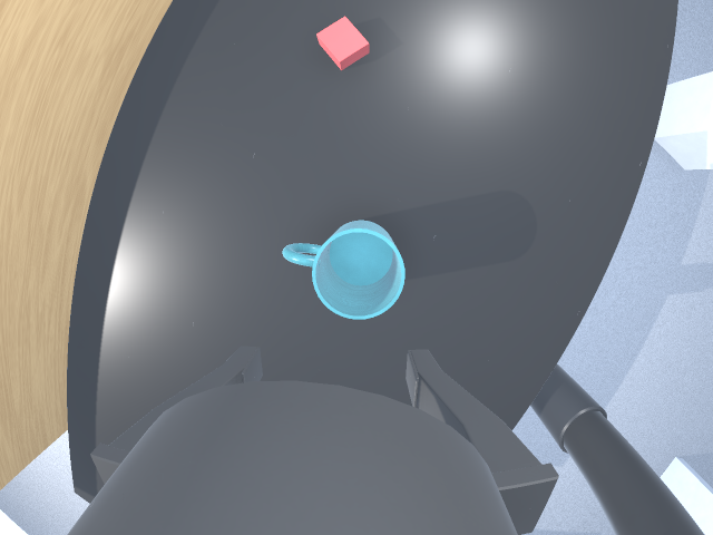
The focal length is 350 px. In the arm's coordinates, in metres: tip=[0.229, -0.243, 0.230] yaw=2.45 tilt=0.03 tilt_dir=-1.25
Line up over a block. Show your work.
Block: at (343, 42)
Spot straight below the gripper: (355, 260)
Gap right in the image ≈ -0.013 m
Gap up in the image ≈ 0.241 m
Image right, in the arm's axes = (cos(yaw), sin(yaw)) = (cos(2.45), sin(2.45)) = (-0.770, 0.638)
Image up, in the arm's axes = (-sin(yaw), cos(yaw)) = (-0.638, -0.770)
Move = gap right * image right + gap up * image up = -0.013 * (-0.770, 0.638) + 0.241 * (-0.638, -0.770) = (-0.144, -0.194) m
New position = tip + move = (0.229, -0.243) + (-0.144, -0.194) = (0.085, -0.437) m
Distance to move = sqrt((-0.144)^2 + (-0.194)^2) = 0.242 m
Lined up before the move (within 0.02 m)? 0.242 >= 0.02, so no
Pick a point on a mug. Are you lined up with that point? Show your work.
Mug: at (353, 270)
Spot straight below the gripper: (355, 260)
Gap right in the image ≈ -0.001 m
Gap up in the image ≈ -0.011 m
Image right, in the arm's axes = (cos(yaw), sin(yaw)) = (cos(2.45), sin(2.45)) = (-0.770, 0.638)
Image up, in the arm's axes = (-sin(yaw), cos(yaw)) = (-0.638, -0.770)
Move = gap right * image right + gap up * image up = -0.001 * (-0.770, 0.638) + (-0.011) * (-0.638, -0.770) = (0.008, 0.008) m
New position = tip + move = (0.229, -0.243) + (0.008, 0.008) = (0.237, -0.235) m
Distance to move = sqrt(0.008^2 + 0.008^2) = 0.011 m
Lined up (within 0.02 m)? 0.011 < 0.02, so yes
